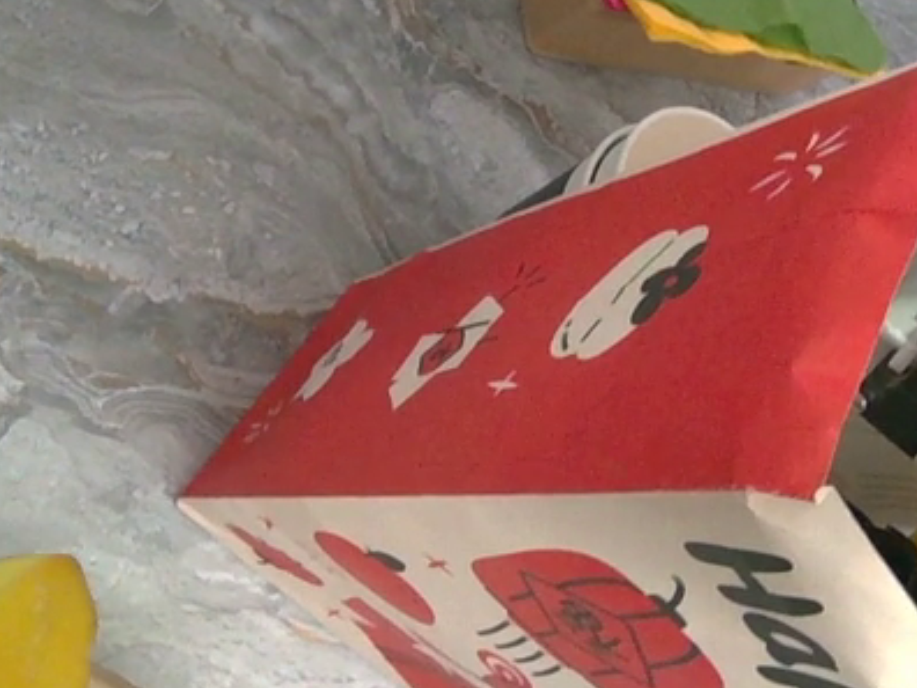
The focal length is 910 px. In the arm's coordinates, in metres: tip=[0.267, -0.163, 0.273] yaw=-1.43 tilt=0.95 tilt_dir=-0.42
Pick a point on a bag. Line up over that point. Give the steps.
Bag: at (533, 471)
Spot straight below the gripper: (66, 565)
Gap right in the picture ≈ 0.035 m
Gap up in the picture ≈ 0.018 m
Picture right, in the arm's axes = (cos(yaw), sin(yaw)) = (cos(-1.43), sin(-1.43)) = (0.140, -0.990)
Picture up, in the arm's axes = (-sin(yaw), cos(yaw)) = (0.990, 0.140)
Move = gap right · picture right + gap up · picture up = 0.035 · (0.140, -0.990) + 0.018 · (0.990, 0.140) = (0.023, -0.032) m
New position = tip + move = (0.267, -0.163) + (0.023, -0.032) = (0.290, -0.195) m
Distance to move = √(0.023² + (-0.032)²) = 0.039 m
Lined up before moving (within 0.02 m)? 0.039 ≥ 0.02, so no
